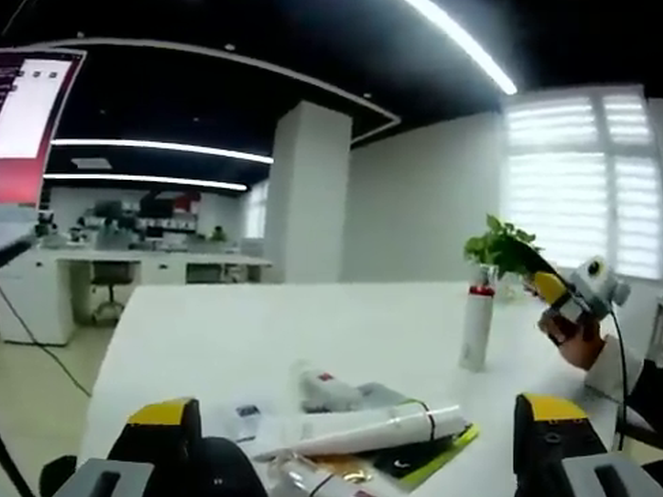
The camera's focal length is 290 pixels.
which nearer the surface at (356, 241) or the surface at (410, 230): The surface at (410, 230).
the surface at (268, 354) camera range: 0.4 m.
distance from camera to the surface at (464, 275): 2.7 m.
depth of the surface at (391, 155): 3.6 m.
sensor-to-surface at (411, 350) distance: 0.5 m.
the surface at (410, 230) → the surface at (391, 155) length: 1.1 m.
